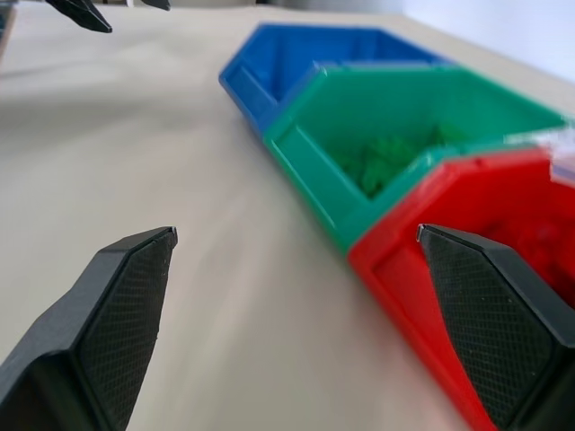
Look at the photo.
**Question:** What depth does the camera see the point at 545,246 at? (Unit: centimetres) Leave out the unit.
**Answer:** 18.3

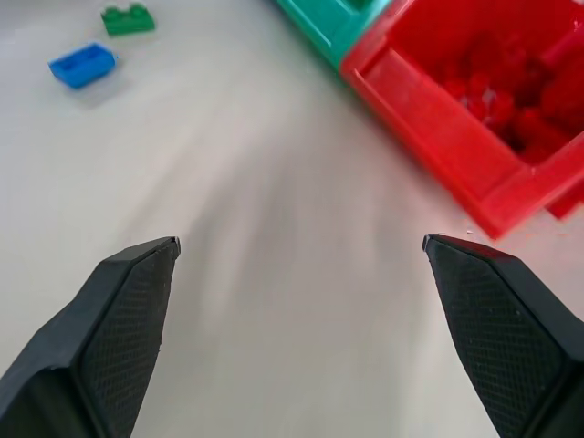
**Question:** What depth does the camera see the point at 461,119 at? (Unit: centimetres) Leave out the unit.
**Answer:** 16.2

